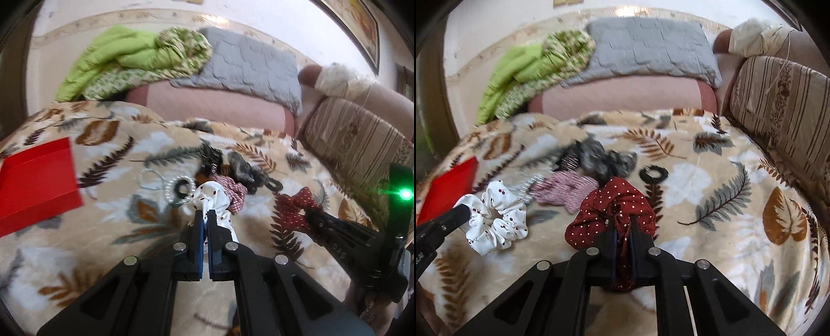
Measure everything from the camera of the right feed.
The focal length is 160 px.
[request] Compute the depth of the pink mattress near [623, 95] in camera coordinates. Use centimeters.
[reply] 51.6 cm
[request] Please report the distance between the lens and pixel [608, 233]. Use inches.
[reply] 3.7 in
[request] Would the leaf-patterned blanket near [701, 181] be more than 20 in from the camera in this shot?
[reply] no
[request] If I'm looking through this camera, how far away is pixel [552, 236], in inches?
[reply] 7.4 in
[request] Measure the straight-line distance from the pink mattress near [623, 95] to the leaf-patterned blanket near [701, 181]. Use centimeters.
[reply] 41.7 cm
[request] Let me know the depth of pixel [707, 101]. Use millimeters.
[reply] 524 mm
